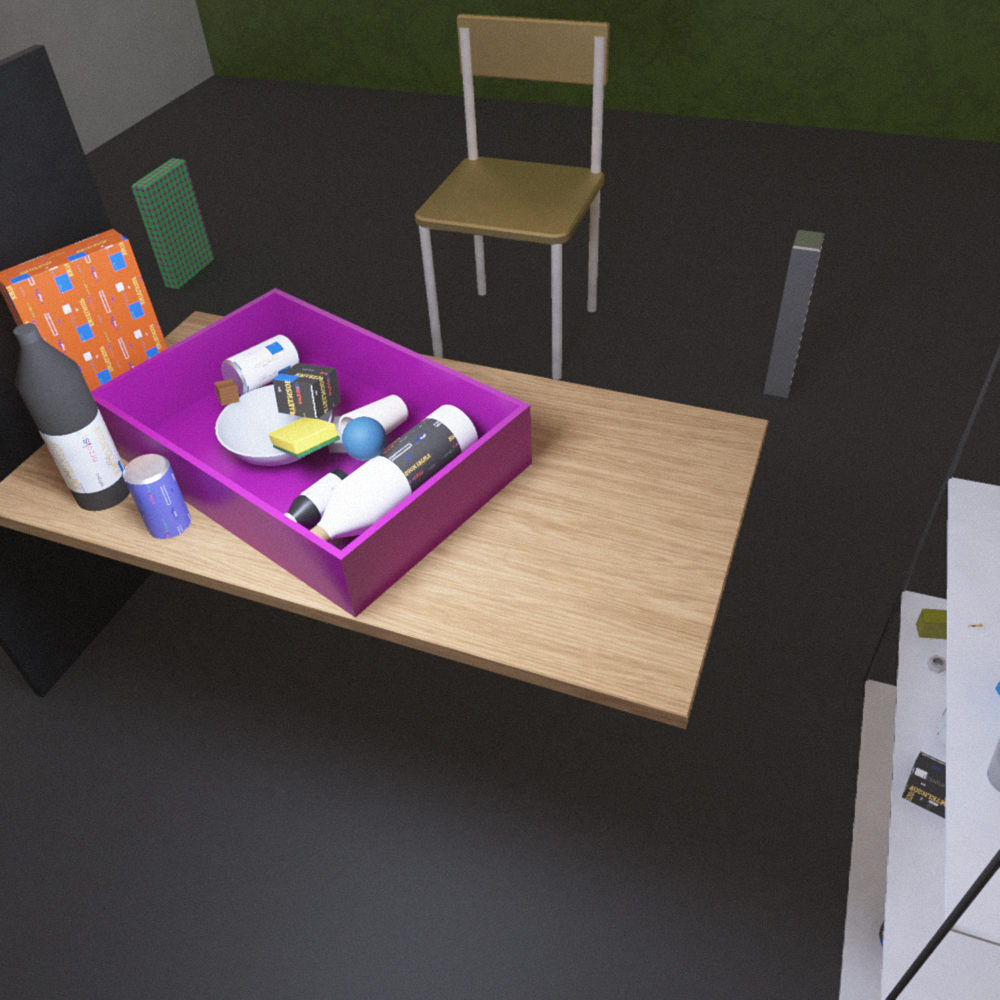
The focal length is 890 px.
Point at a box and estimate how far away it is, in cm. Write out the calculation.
Pixel: (88, 305)
Edges: (58, 250), (108, 381)
Apparent size = sqrt((108 - 58)^2 + (381 - 250)^2) = 140 px
Physical size: about 22.3 cm
Depth = focal length * physical size / apparent size = 890 * 22.3 / 140 = 141.8 cm
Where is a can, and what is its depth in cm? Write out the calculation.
Pixel: (260, 363)
Edges: (233, 378), (295, 347)
Apparent size = sqrt((295 - 233)^2 + (378 - 347)^2) = 69 px
Physical size: about 12.6 cm
Depth = focal length * physical size / apparent size = 890 * 12.6 / 69 = 162.5 cm
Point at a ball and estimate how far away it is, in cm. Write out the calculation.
Pixel: (364, 438)
Edges: (342, 438), (386, 438)
Apparent size = 386 - 342 = 44 px
Physical size: about 6.4 cm
Depth = focal length * physical size / apparent size = 890 * 6.4 / 44 = 129.5 cm
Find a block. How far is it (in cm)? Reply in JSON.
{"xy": [227, 392], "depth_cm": 148.5}
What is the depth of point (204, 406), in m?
1.599
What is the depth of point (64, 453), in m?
1.334
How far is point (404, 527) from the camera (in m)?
1.239
